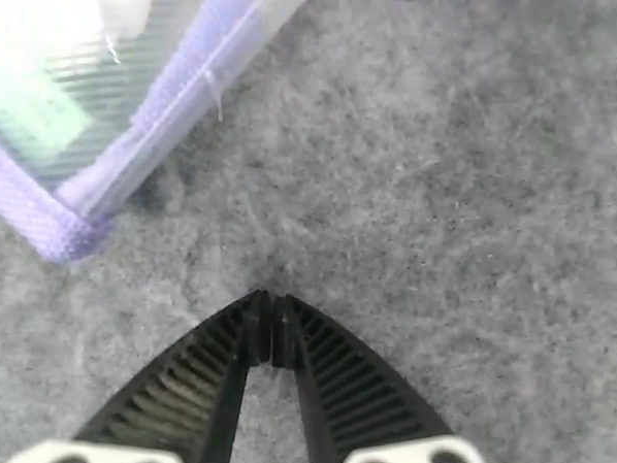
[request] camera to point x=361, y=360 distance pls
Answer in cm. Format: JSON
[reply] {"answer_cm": 10.2}
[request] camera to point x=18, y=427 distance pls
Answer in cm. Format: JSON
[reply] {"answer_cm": 12.1}
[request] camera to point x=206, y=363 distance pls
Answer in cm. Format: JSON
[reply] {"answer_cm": 10.1}
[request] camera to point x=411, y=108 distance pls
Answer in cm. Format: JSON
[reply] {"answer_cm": 12.4}
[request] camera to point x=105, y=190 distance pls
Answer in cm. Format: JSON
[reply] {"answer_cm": 9.2}
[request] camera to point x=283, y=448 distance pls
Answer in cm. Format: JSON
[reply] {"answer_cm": 12.4}
